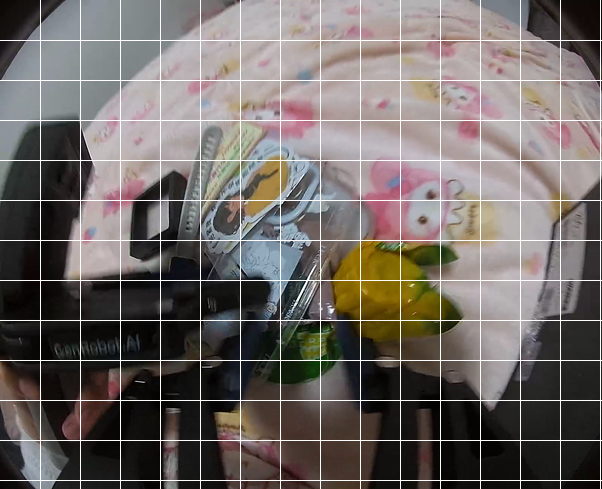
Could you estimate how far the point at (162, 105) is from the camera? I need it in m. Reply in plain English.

About 0.26 meters.

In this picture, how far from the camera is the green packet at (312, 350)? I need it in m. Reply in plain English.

The depth is 0.13 meters.

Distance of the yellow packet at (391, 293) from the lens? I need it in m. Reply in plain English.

Somewhere near 0.11 meters.

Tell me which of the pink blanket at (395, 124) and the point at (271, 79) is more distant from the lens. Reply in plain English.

The point at (271, 79) lies farther out.

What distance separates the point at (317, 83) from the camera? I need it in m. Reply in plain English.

About 0.19 meters from the camera.

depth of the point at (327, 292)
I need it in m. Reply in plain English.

Roughly 0.13 meters.

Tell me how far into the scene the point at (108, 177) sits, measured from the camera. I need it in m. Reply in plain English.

The point at (108, 177) sits about 0.24 meters away.

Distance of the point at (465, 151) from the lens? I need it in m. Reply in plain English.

0.14 meters or so.

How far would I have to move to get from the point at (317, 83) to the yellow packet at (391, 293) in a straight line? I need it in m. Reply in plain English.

Best guess: 0.22 meters.

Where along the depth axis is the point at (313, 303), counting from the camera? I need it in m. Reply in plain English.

It's 0.13 meters away.

